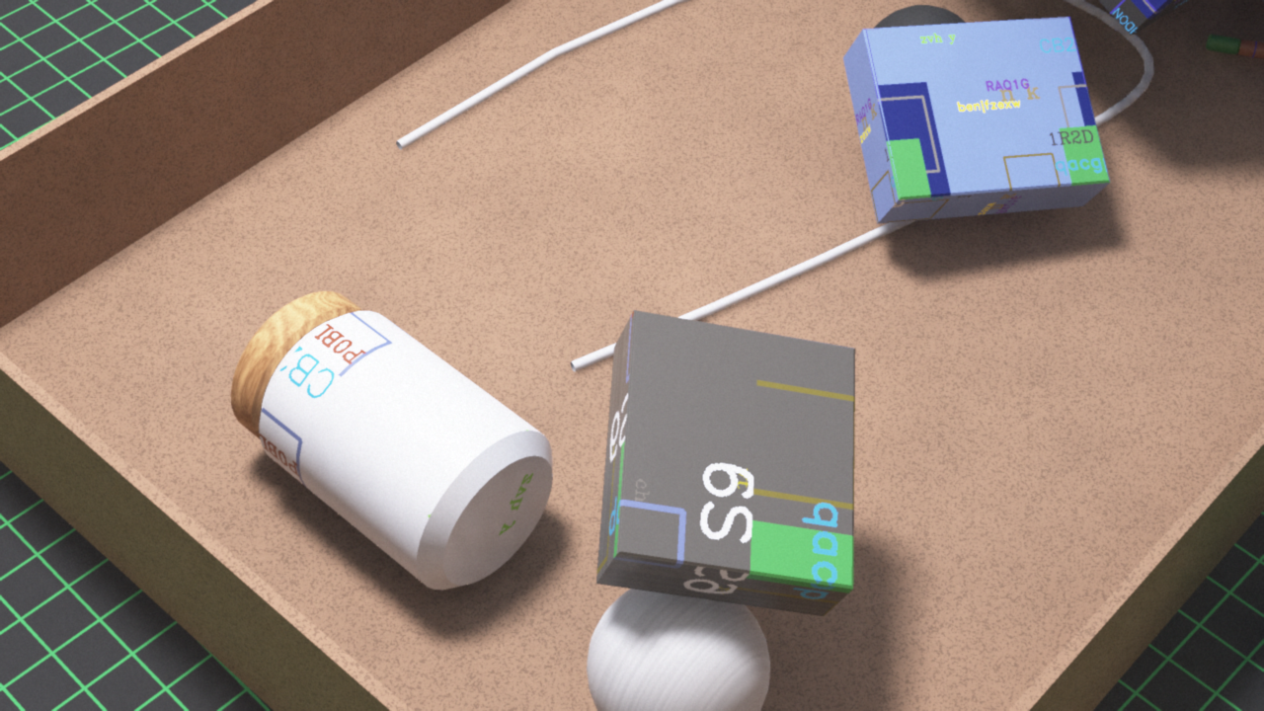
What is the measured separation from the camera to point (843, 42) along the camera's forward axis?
815 mm

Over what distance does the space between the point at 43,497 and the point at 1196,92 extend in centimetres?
50.4

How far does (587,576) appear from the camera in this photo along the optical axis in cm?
62.5

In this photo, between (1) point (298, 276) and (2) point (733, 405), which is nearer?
(2) point (733, 405)

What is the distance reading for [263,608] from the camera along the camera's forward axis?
0.537 metres

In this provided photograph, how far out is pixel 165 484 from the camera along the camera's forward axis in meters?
0.648

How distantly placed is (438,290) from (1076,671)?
0.967 feet

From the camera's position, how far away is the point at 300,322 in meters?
0.619

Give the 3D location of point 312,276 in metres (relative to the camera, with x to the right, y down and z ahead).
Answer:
(-0.125, -0.031, 0.716)

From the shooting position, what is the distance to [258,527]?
2.087 ft

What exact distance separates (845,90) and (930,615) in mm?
269

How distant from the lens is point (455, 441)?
0.583 m

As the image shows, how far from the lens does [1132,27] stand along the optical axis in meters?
0.701

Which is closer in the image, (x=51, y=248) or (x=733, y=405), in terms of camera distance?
(x=733, y=405)

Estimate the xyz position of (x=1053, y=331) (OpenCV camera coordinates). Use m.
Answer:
(0.161, -0.009, 0.702)

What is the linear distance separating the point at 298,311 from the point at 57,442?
9.0 centimetres

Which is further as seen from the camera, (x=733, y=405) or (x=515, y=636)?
(x=515, y=636)

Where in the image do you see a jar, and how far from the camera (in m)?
(393,438), 0.587 m
